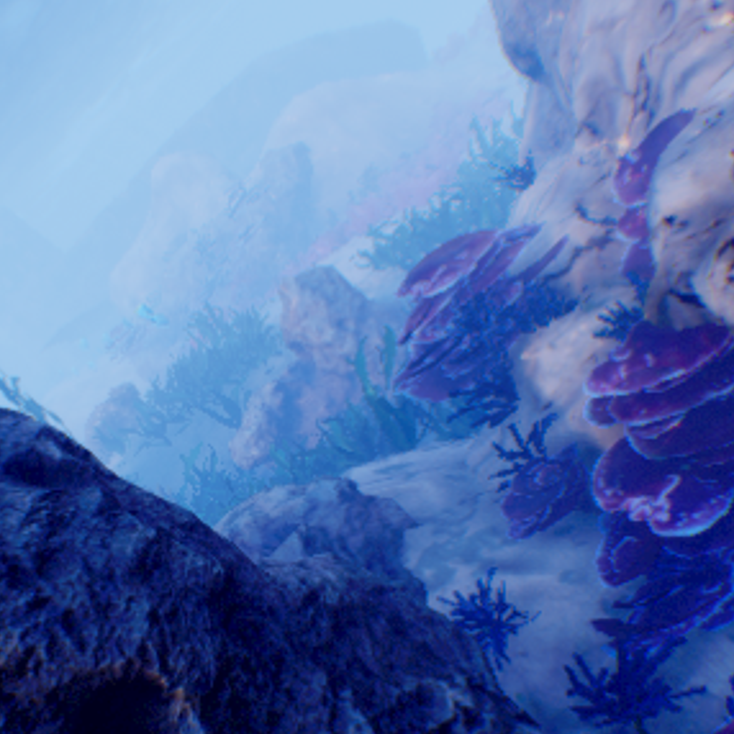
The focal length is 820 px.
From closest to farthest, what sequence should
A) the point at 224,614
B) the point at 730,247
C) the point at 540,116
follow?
1. the point at 224,614
2. the point at 730,247
3. the point at 540,116

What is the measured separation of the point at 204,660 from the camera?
2.69m

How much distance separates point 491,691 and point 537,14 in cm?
835

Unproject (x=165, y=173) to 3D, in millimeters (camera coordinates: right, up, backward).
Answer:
(-8631, 7913, -35045)

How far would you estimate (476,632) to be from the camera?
5732 mm

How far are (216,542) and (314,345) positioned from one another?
401 inches

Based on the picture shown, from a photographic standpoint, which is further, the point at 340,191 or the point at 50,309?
the point at 50,309

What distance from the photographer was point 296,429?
1394 cm

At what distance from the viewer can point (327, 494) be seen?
7.32 metres

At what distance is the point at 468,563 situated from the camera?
20.7ft

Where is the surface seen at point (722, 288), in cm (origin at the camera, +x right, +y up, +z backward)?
(175, 34, -473)

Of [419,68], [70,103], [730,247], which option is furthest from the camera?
[70,103]

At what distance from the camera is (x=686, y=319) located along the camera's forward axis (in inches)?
211

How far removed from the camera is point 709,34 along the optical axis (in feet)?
23.8

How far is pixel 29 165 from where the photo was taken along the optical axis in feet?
178

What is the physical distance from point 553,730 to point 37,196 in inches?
2807

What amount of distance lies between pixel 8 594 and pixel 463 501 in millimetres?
5089

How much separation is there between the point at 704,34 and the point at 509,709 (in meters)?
5.82

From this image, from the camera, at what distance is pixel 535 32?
32.8 feet

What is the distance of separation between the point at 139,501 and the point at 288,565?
3.62 feet

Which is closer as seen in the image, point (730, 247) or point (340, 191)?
point (730, 247)

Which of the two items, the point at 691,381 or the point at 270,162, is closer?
the point at 691,381

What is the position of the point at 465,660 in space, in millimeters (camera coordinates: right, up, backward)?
(442, -1367, -3769)
